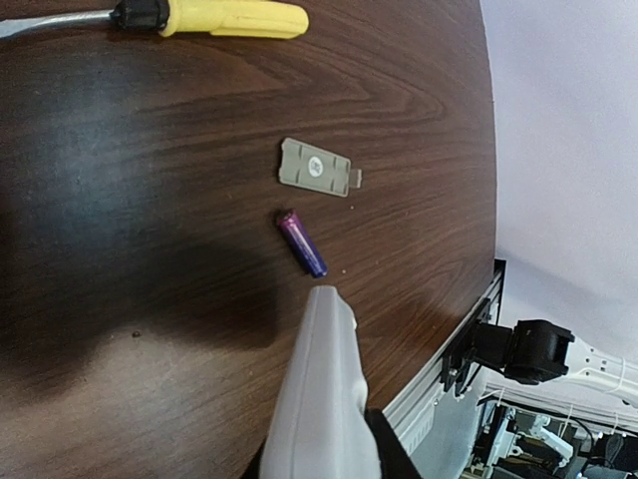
How do point column 253, row 144 and point column 604, row 111 compare, which is closer to the camera? Tell me briefly.
Answer: Point column 253, row 144, I think.
Work out how far point column 273, row 386 is from the camera's viewpoint. Tell me briefly.
Answer: 7.2 inches or so.
Tell me which of point column 49, row 390 and point column 405, row 40 is more distant from the lens. Answer in a sentence.
Answer: Point column 405, row 40 is more distant.
how far apart point column 474, row 150 and point column 604, row 111
Answer in a sentence.
Answer: I'd say 11.7 inches.
What's the depth of point column 527, row 140 in this frame? Answer in a sentence.
Answer: Its depth is about 20.3 inches.
How far off is point column 474, row 150 from whoever took this picture? Answer in a sentence.
Answer: The camera is 16.2 inches from point column 474, row 150.
Can you estimate how far point column 49, row 390 is from point column 405, row 40? Tell me briefly.
Answer: About 13.3 inches.
